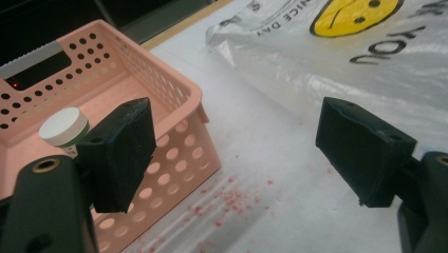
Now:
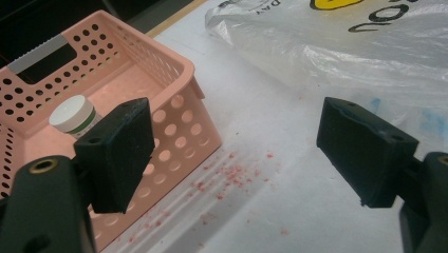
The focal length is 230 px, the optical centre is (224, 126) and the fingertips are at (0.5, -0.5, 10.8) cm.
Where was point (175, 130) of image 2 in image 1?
[177, 154]
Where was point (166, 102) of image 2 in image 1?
[171, 127]
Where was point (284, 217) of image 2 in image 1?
[285, 249]
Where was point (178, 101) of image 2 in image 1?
[182, 126]
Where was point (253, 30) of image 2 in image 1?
[256, 53]
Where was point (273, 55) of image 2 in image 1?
[277, 81]
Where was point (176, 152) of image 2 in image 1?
[176, 175]
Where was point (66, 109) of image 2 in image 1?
[58, 121]
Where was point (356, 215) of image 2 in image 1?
[359, 250]
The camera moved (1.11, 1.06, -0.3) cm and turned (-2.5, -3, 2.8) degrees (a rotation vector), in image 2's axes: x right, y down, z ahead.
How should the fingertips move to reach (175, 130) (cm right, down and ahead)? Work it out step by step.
Same point in image 1: (177, 154)
Lens distortion: small
With the camera's turn undone = (177, 154) rotated by (2.5, 3, -2.8) degrees = (191, 146)
Parallax in x = 191 - 175 = 16 px
Pixels from centre = 191 - 224 = -33 px
Depth = (focal length × move right - pixels from centre × move ahead) / parallax = (230 × 1.11 - (-33) × (-0.3)) / 16 = (255.3 - 9.9) / 16 = 245.4 / 16 = 15.3 cm
Right of the camera = (x - centre x) × depth / focal length = (175 - 224) × 15.3 / 230 = -3.3 cm
Down from the camera = (y - centre y) × depth / focal length = (130 - 126) × 15.3 / 230 = 0.3 cm
From the fingertips = (right, down, depth) - fingertips = (-3.3, 0.3, 15.3) - (0.5, -0.5, 10.8) = (-3.8, 0.8, 4.5) cm
If I closed now, would that point be between the fingertips? no
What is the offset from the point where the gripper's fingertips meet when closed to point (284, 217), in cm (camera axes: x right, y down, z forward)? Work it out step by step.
Same point in image 1: (285, 249)
Lens distortion: small
With the camera's turn undone = (285, 249) rotated by (2.5, 3, -2.8) degrees = (302, 235)
Parallax in x = 302 - 284 = 18 px
Pixels from centre = 302 - 224 = 78 px
Depth = (focal length × move right - pixels from centre × move ahead) / parallax = (230 × 1.11 - 78 × (-0.3)) / 18 = (255.3 - (-23.4)) / 18 = 278.7 / 18 = 15.5 cm
Right of the camera = (x - centre x) × depth / focal length = (284 - 224) × 15.5 / 230 = 4.0 cm
Down from the camera = (y - centre y) × depth / focal length = (217 - 126) × 15.5 / 230 = 6.1 cm
From the fingertips = (right, down, depth) - fingertips = (4.0, 6.1, 15.5) - (0.5, -0.5, 10.8) = (3.5, 6.6, 4.7) cm
If I closed now, would that point be between the fingertips? no
